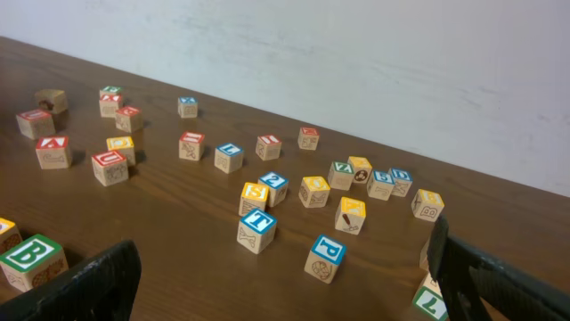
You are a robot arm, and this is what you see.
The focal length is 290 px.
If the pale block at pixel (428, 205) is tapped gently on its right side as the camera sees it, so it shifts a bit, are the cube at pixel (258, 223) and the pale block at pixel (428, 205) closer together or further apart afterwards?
closer together
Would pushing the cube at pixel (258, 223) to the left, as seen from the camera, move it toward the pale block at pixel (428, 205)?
no
